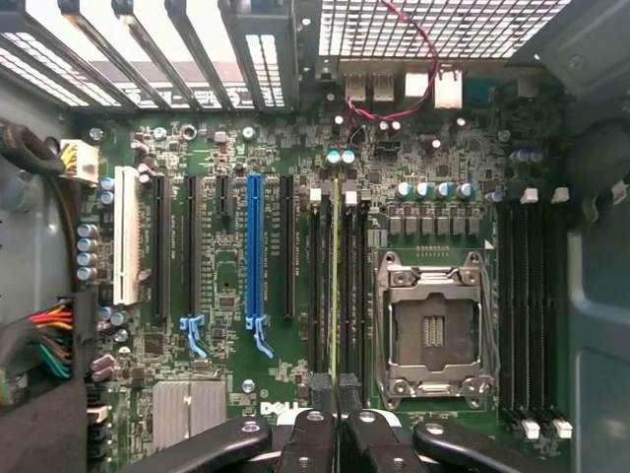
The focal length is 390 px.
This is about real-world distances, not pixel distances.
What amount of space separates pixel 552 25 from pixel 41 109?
283mm

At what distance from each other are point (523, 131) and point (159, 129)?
24.4 cm

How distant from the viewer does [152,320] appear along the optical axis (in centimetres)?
25.2

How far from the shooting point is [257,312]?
243 millimetres

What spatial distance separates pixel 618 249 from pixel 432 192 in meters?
0.11

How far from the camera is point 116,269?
238 millimetres

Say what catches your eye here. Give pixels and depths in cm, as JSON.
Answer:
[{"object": "CPU socket", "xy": [429, 330], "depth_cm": 25.4}, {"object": "ram", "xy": [337, 285], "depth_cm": 25.2}]

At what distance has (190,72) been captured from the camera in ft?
0.67

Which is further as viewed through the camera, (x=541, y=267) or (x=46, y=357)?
(x=541, y=267)

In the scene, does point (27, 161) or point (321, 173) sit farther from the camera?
point (321, 173)

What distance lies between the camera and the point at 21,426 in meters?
0.18

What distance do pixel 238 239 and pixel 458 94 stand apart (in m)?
0.16

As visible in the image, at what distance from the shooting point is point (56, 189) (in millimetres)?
236

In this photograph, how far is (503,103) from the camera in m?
0.26

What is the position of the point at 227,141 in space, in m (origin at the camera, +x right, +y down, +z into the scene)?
(-0.057, -0.066, 0.256)

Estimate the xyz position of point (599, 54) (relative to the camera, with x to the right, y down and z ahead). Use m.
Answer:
(0.136, -0.089, 0.183)

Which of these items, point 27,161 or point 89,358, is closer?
point 27,161

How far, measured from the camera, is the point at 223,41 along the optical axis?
171mm
